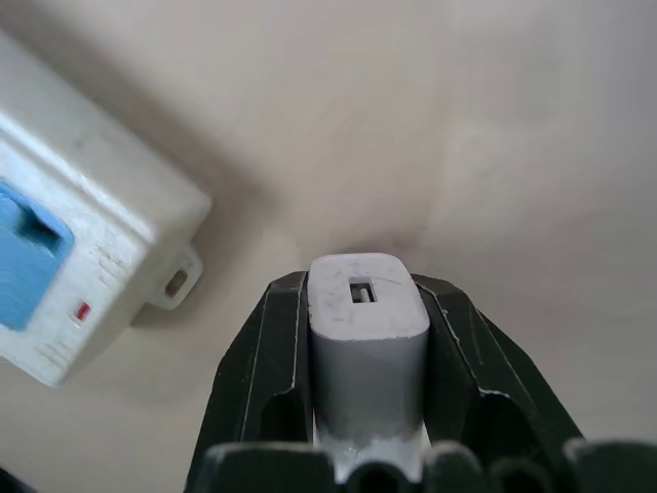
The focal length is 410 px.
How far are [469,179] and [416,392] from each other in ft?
0.180

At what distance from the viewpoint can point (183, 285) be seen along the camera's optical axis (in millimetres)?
112

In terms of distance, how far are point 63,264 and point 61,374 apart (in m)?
0.030

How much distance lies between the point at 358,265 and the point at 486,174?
0.042 m

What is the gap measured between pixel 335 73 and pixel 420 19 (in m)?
0.022

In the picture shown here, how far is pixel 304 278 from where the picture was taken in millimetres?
86

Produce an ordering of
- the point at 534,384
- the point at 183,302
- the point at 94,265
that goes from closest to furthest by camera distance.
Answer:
the point at 534,384 → the point at 94,265 → the point at 183,302

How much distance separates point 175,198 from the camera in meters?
0.094

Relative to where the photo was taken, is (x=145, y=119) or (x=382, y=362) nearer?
(x=382, y=362)

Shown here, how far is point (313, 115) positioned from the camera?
9.9cm

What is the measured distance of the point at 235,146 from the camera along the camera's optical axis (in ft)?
0.342

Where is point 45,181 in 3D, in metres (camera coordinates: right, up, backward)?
(-0.055, 0.013, -0.080)

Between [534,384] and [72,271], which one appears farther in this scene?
[72,271]

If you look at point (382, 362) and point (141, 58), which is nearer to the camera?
point (382, 362)

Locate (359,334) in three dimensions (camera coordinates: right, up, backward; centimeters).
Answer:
(0.6, -1.5, -7.0)

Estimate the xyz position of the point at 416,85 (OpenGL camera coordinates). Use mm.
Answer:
(22, 38, -95)

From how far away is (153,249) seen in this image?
0.087 meters

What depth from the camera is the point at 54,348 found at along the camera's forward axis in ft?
0.307

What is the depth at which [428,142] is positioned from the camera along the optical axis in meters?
0.099

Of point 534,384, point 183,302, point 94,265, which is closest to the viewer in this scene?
point 534,384

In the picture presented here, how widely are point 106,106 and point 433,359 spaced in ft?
0.323

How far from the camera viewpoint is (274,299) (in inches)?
3.05

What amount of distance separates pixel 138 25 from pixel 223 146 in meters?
0.034
